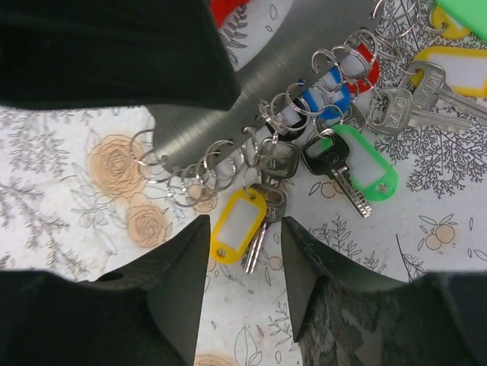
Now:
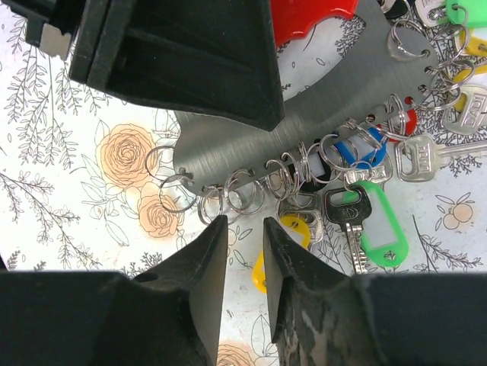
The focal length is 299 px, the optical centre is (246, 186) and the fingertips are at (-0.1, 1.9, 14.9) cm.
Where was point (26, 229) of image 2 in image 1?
[15, 234]
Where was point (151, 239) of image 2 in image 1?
[138, 248]
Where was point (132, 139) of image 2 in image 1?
[122, 150]
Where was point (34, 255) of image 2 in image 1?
[23, 260]
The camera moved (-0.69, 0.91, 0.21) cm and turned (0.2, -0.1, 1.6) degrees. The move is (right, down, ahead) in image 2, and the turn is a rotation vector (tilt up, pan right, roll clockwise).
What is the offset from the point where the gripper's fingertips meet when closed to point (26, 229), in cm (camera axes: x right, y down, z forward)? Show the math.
Match in image 1: (15, 234)
Lens distortion: small, but the shift is too small to rely on once the turn is undone
Depth by eye ≈ 19.4 cm
Right of the camera ≈ -14.5 cm
Down from the camera ≈ 2.8 cm
Offset = (right, down, depth) - fingertips = (-14.5, 2.8, 19.4) - (-0.1, 1.9, 14.9) = (-14.4, 0.9, 4.5) cm
Would closing now pinch that exact spot? no
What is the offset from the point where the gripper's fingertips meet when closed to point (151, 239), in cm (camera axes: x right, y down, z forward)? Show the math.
Match in image 1: (138, 248)
Lens distortion: small, but the shift is too small to rely on once the turn is undone
Depth by eye ≈ 18.2 cm
Right of the camera = (x - centre x) · depth / focal length = (151 - 246) · 18.2 / 299 = -5.8 cm
Down from the camera = (y - centre y) · depth / focal length = (239 - 186) · 18.2 / 299 = 3.2 cm
Offset = (right, down, depth) - fingertips = (-5.8, 3.2, 18.2) - (-0.1, 1.9, 14.9) = (-5.7, 1.3, 3.3) cm
Would closing now pinch that exact spot? no
